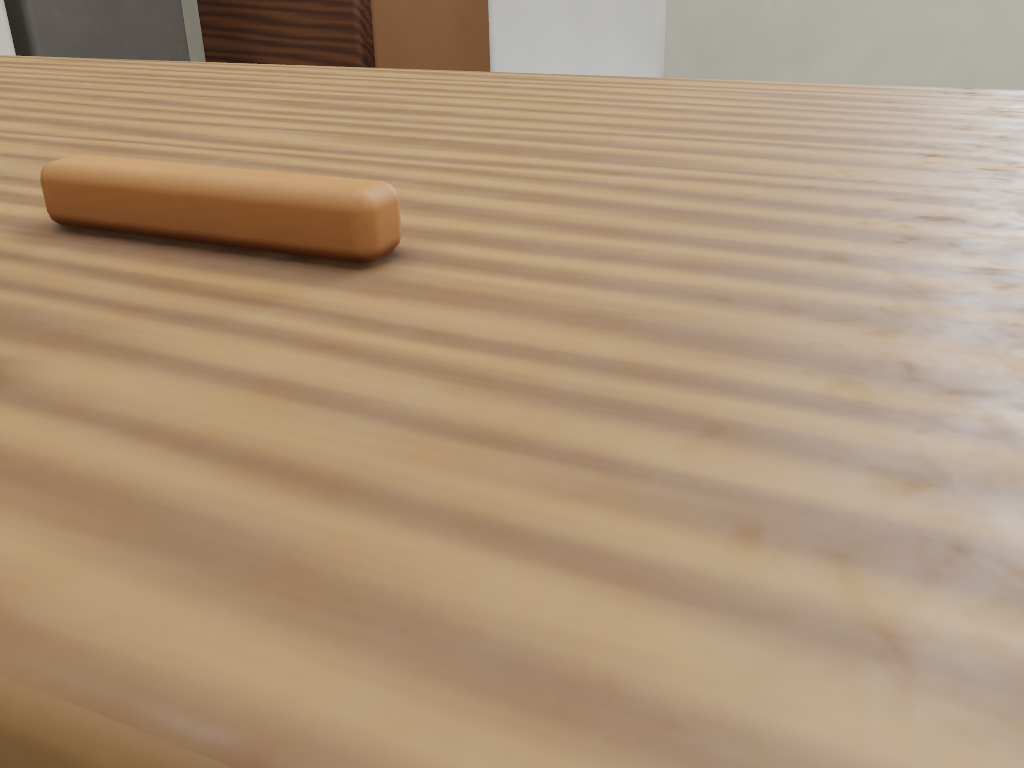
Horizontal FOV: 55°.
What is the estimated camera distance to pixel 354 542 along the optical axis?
301mm

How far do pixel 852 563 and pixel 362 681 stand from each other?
5.71 inches

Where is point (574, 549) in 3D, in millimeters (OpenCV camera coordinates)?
(19, 50, 295)

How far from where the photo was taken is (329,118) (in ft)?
3.432

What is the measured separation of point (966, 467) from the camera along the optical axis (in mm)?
335

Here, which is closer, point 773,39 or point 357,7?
point 357,7

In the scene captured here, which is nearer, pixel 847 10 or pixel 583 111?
pixel 583 111

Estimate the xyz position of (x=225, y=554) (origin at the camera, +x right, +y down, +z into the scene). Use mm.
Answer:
(-87, 52, 297)

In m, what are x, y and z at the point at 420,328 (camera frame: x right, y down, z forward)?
(-0.044, -0.027, 0.468)

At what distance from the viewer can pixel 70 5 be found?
134.41 inches

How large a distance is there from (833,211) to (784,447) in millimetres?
347

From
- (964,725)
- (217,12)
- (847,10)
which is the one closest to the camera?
(964,725)

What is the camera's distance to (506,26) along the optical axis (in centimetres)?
343.9

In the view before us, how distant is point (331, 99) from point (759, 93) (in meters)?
0.509

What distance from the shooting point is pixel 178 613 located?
0.271 metres

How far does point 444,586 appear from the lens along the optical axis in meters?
0.280

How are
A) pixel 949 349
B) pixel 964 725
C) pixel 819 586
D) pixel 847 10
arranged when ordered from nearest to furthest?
pixel 964 725
pixel 819 586
pixel 949 349
pixel 847 10

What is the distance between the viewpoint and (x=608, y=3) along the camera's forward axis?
3257 millimetres

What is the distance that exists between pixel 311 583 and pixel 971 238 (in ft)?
1.551

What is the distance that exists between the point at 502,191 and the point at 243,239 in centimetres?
21.4

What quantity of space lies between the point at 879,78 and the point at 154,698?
587.6 cm

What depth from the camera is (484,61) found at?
12.160 ft

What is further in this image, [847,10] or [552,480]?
[847,10]
